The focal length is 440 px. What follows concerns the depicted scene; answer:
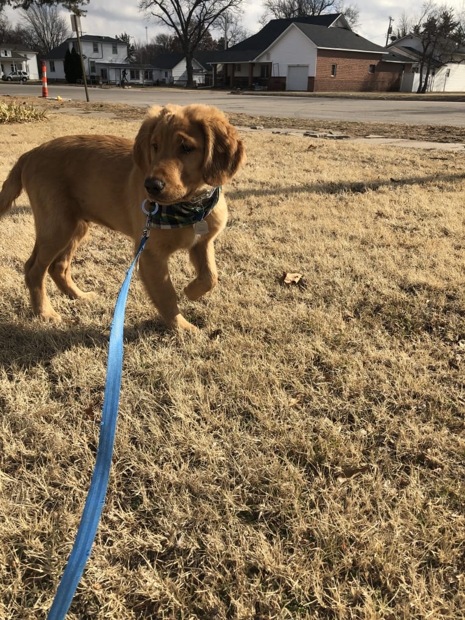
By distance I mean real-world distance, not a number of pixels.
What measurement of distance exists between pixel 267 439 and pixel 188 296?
54.9 inches

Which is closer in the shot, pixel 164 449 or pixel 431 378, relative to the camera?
pixel 164 449

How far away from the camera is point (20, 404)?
7.70 ft

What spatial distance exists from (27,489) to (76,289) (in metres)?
2.00

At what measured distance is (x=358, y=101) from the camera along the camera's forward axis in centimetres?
2848

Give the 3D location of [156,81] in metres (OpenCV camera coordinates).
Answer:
(-11.27, -34.12, 65.62)

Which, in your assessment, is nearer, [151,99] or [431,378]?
[431,378]

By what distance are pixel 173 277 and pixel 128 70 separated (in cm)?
7927

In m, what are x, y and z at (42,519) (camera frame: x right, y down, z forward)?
(-0.75, 0.83, 1.75)

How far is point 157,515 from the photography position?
1785 mm

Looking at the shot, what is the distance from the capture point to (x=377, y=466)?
199 cm

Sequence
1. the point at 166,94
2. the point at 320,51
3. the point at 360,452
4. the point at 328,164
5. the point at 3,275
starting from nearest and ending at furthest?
1. the point at 360,452
2. the point at 3,275
3. the point at 328,164
4. the point at 166,94
5. the point at 320,51

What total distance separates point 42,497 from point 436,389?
205cm

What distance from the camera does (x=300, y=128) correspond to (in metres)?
13.5

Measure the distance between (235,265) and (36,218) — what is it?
1.74 m

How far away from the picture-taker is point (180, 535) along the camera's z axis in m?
1.71

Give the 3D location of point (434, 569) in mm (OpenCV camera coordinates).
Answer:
(718, 919, 1562)

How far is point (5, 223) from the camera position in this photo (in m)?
5.06

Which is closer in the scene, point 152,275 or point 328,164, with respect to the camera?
point 152,275

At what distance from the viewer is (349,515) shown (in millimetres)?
1756

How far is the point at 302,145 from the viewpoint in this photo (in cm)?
1000

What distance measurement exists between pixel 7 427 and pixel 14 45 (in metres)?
91.8

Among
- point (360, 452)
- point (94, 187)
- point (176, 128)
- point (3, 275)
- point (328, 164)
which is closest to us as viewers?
point (360, 452)
